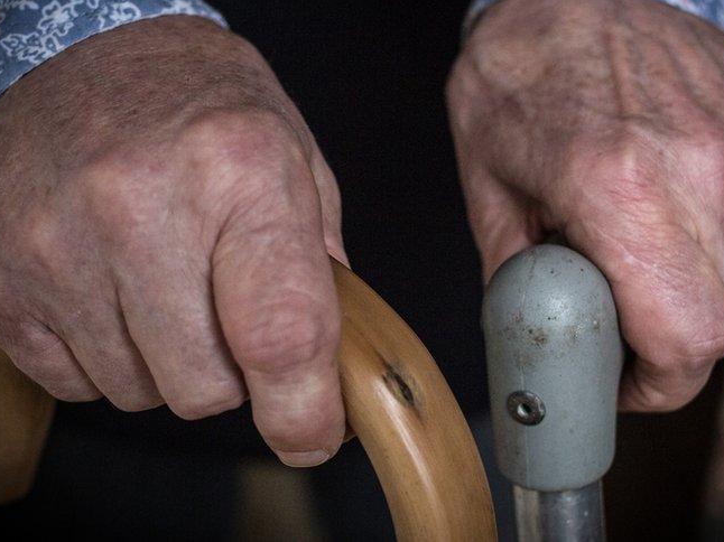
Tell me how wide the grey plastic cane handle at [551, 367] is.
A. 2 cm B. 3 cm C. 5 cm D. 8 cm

B.

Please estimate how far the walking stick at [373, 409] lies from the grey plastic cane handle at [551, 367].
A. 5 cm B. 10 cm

A.

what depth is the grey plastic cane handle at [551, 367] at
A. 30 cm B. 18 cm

A.

